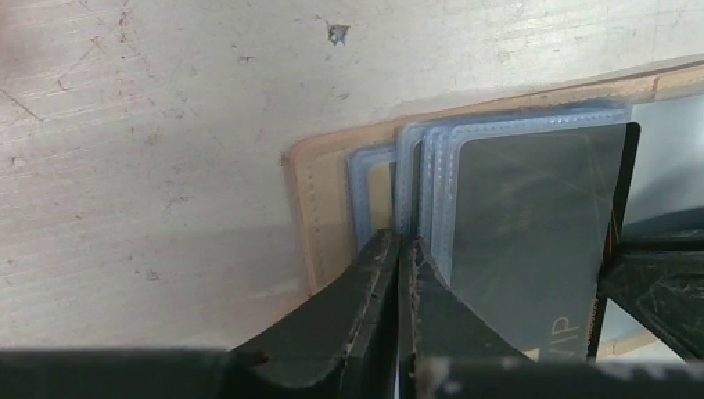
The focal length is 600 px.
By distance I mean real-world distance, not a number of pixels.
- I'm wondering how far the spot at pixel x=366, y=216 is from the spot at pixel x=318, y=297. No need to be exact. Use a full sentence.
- The segment joining the spot at pixel x=318, y=297 and the spot at pixel x=366, y=216 has a length of 5 cm.
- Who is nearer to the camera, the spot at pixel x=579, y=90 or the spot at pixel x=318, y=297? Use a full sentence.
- Between the spot at pixel x=318, y=297 and the spot at pixel x=579, y=90, the nearer to the camera turns out to be the spot at pixel x=318, y=297.
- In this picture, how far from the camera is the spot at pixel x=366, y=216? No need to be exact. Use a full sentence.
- The camera is separated from the spot at pixel x=366, y=216 by 15 cm.
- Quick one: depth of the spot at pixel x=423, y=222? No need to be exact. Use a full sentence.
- The camera is separated from the spot at pixel x=423, y=222 by 15 cm.
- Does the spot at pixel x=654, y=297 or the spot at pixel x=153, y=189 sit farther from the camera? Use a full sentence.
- Between the spot at pixel x=654, y=297 and the spot at pixel x=153, y=189, the more distant from the lens is the spot at pixel x=654, y=297.
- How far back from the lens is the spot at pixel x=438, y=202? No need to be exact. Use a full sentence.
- The range from the camera to the spot at pixel x=438, y=202 is 15 cm.
